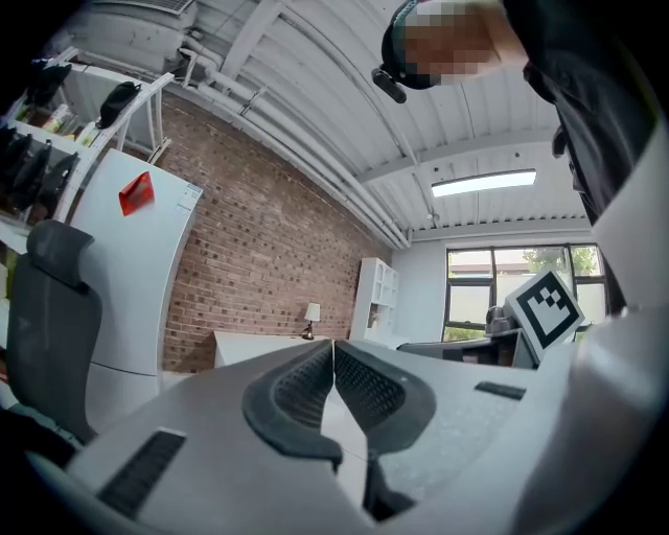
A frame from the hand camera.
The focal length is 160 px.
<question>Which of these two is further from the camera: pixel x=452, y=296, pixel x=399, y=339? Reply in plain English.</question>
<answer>Pixel x=452, y=296 is farther.</answer>
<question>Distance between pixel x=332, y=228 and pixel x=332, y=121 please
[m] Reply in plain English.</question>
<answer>Straight line: 1.25 m.</answer>
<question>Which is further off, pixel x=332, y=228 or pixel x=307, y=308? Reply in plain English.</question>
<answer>I think pixel x=332, y=228.</answer>
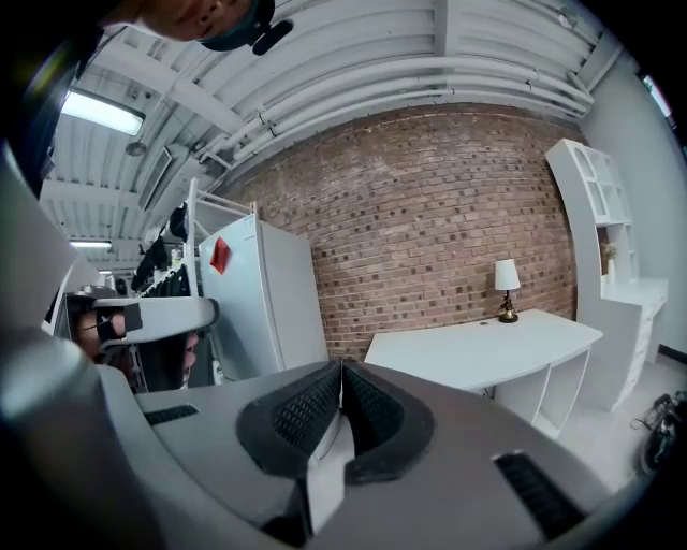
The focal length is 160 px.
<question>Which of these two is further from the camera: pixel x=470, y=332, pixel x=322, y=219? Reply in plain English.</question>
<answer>Pixel x=322, y=219 is farther.</answer>
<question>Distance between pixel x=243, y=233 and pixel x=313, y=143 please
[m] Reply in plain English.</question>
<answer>Straight line: 1.15 m.</answer>
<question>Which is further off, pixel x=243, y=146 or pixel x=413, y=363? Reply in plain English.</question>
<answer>I think pixel x=243, y=146.</answer>
